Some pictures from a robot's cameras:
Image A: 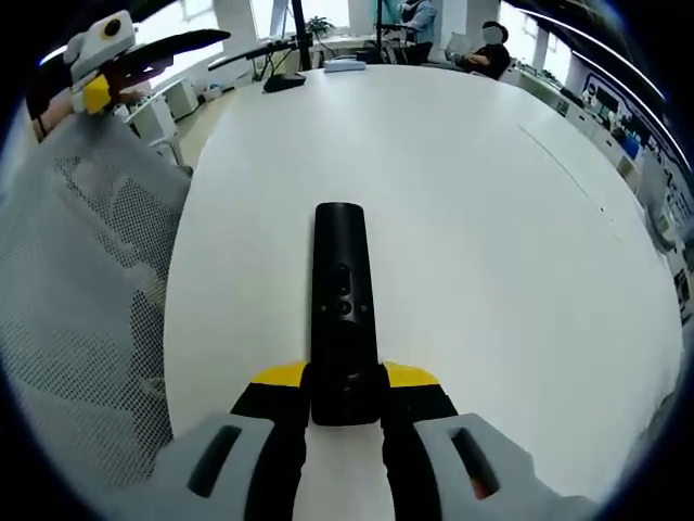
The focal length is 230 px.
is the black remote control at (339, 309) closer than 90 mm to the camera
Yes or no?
no
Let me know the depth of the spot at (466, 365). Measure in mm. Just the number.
121
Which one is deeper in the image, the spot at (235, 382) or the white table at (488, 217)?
white table at (488, 217)
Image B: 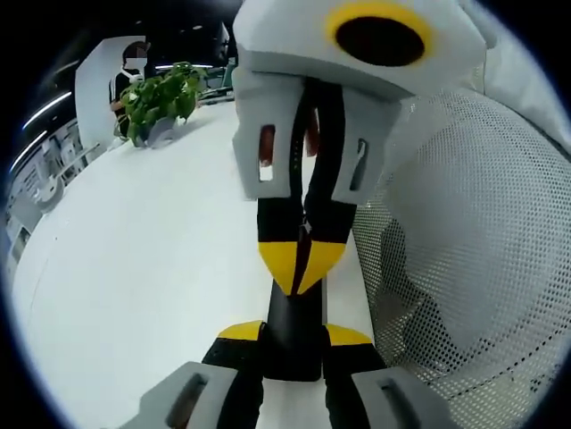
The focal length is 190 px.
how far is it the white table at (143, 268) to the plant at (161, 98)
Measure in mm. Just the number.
600
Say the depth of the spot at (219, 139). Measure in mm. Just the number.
418
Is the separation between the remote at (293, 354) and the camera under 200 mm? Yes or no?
yes
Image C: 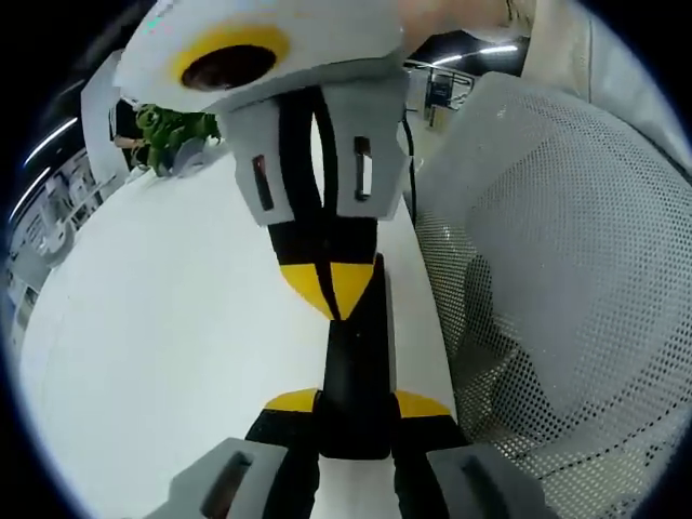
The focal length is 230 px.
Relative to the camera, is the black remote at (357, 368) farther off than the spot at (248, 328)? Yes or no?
no
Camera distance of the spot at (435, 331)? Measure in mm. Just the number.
156
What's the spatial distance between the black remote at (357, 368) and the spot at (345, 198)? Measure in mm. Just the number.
92
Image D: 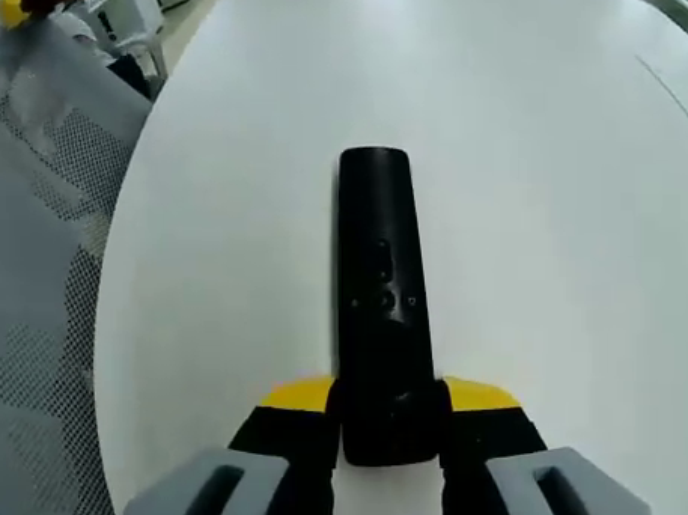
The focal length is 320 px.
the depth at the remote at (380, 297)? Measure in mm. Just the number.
131
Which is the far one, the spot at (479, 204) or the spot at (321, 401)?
spot at (479, 204)
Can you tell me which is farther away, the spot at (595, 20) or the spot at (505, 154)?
spot at (595, 20)
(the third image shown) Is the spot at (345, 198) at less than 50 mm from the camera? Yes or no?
no
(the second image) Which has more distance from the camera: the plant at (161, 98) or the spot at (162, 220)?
plant at (161, 98)
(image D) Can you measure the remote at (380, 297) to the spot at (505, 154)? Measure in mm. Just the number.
120
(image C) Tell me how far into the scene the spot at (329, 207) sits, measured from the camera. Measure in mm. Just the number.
100
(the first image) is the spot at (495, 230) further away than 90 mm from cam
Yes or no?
yes
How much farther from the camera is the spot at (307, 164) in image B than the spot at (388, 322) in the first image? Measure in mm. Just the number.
173
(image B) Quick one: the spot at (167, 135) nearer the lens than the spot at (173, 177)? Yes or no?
no
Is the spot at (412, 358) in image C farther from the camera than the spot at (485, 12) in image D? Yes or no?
no
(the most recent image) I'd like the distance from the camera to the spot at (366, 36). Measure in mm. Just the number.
243
